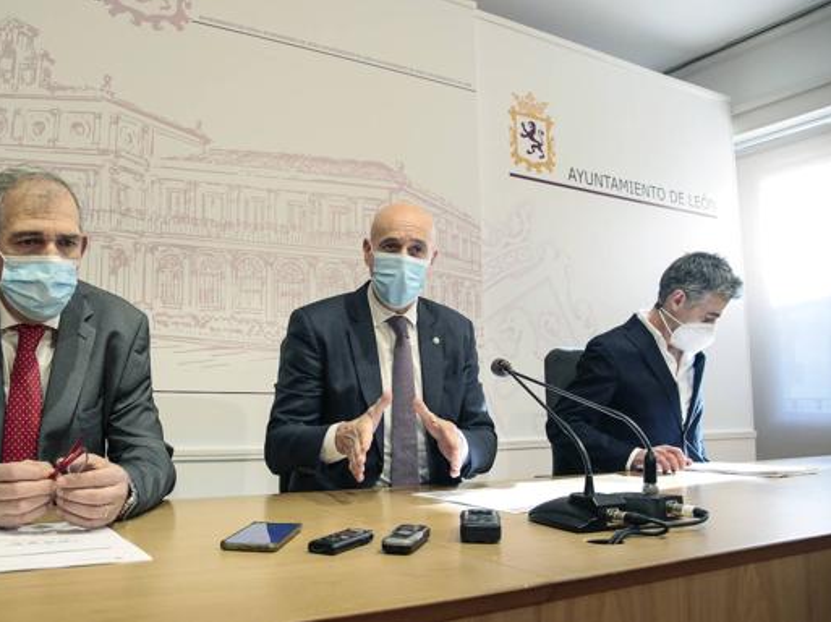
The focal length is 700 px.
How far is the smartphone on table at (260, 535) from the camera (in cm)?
104.0
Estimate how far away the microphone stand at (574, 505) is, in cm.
119.4
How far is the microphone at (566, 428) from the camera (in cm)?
149.5
